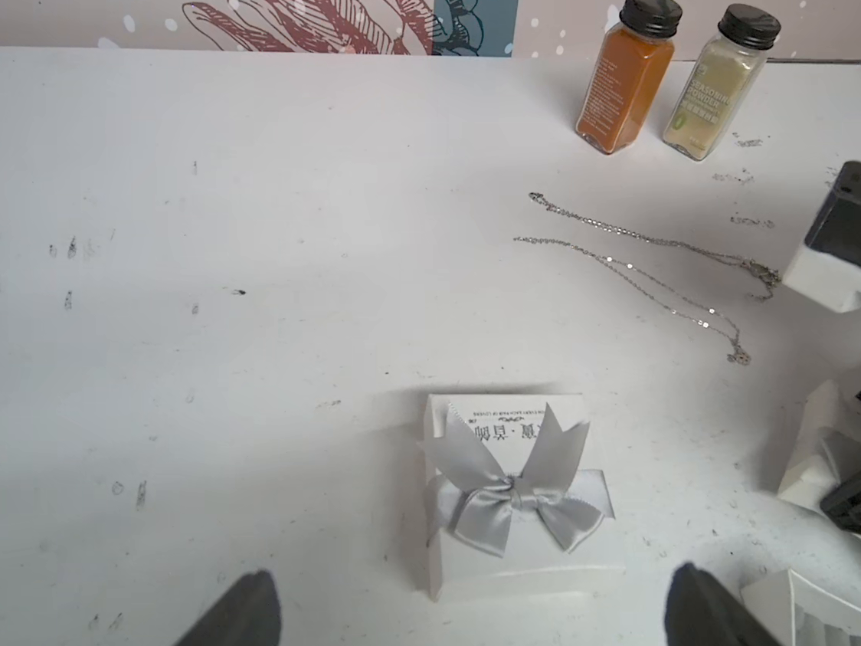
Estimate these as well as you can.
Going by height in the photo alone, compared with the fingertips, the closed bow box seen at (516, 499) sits higher.
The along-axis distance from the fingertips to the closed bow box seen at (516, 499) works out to 0.087 m.
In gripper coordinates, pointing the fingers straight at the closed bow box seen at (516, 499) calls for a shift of 0.018 m to the right and 0.069 m down.
